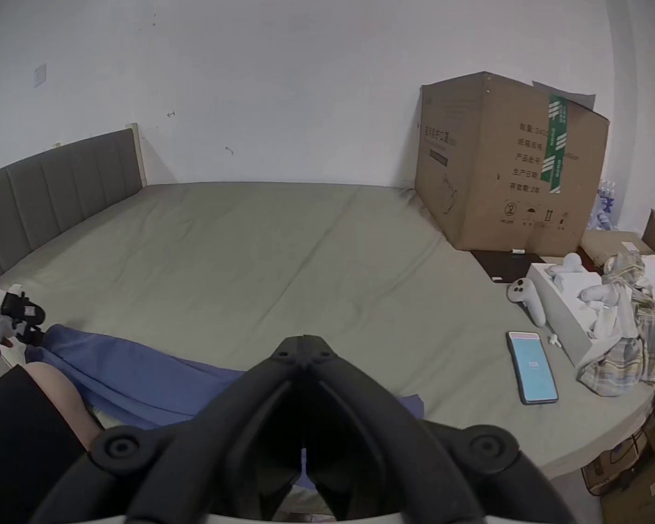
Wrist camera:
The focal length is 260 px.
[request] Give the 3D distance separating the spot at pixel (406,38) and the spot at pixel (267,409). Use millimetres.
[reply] It comes to 1341 millimetres.
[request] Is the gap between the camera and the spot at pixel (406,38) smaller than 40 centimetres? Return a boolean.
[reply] false
